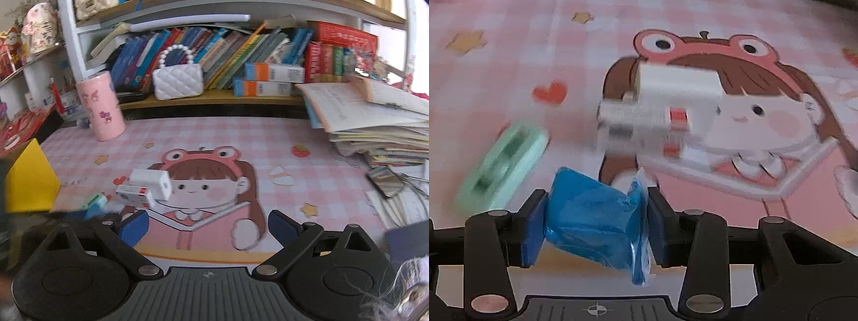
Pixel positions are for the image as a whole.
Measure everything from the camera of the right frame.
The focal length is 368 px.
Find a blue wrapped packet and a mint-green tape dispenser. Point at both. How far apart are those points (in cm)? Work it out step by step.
Blue wrapped packet: pixel (593, 221), depth ≈ 12.4 cm
Mint-green tape dispenser: pixel (504, 167), depth ≈ 19.3 cm
Difference across the image ≈ 5.0 cm
Depth difference = 19.3 − 12.4 = 6.9 cm
Distance = √(difference across the image² + depth difference²) = √(5.0² + 6.9²) = 8.5 cm
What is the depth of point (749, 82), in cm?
28.8
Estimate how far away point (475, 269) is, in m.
0.070
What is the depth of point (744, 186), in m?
0.213
